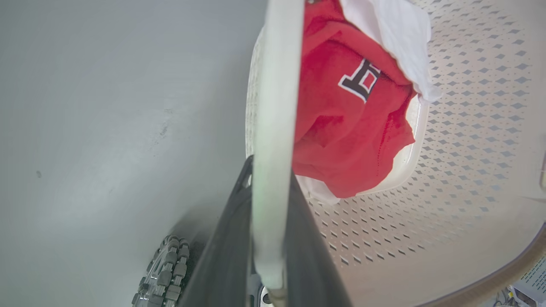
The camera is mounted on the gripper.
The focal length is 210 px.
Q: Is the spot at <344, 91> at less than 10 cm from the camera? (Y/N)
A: N.
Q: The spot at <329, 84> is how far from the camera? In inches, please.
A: The depth is 6.4 in.
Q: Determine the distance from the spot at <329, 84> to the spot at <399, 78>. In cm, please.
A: They're about 7.7 cm apart.
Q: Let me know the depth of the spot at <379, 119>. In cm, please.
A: Roughly 19.8 cm from the viewpoint.
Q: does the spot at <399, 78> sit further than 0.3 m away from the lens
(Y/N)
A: N.
